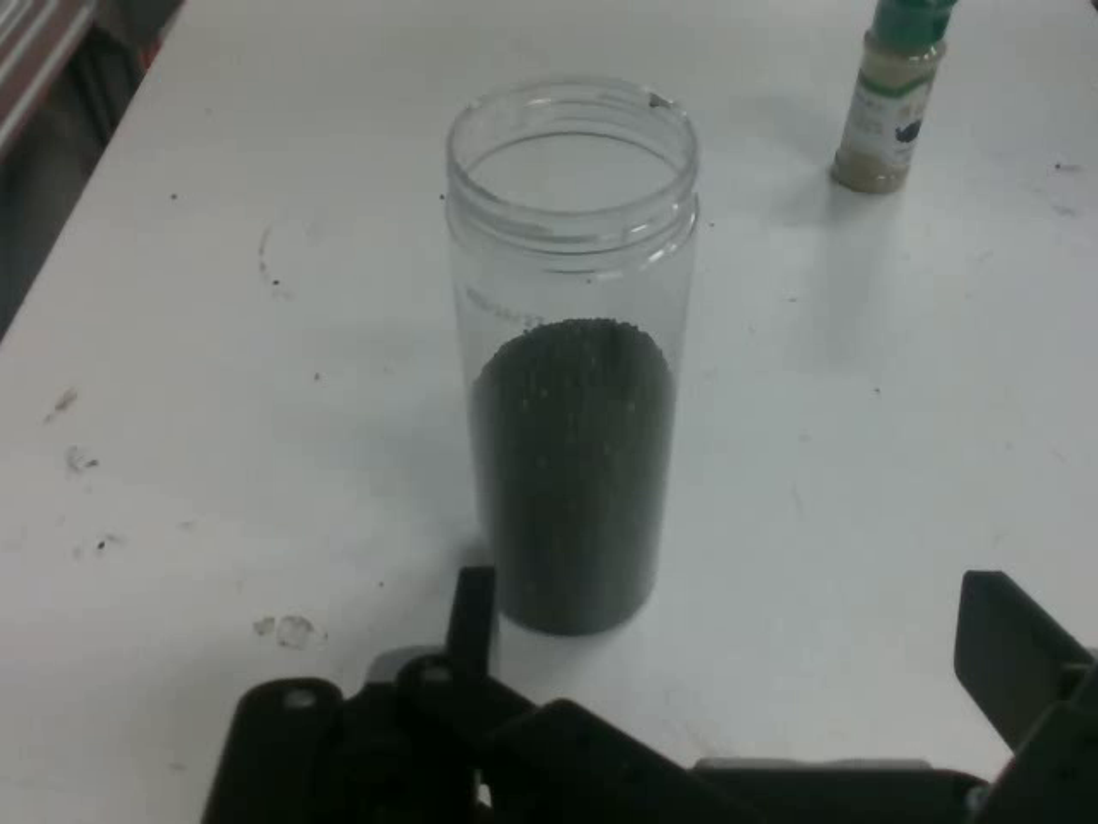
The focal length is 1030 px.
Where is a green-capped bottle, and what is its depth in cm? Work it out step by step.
Pixel: (896, 91)
Opposite edges: (855, 83), (927, 101)
Span in the image = √((927 - 855)² + (101 - 83)²) = 74 px
Actual span ≈ 3.5 cm
Distance = focal length × actual span / span in the image = 1030 × 3.5 / 74 = 48.7 cm
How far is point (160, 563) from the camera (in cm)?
38.4
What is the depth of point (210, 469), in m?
0.41
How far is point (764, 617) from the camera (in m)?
0.36
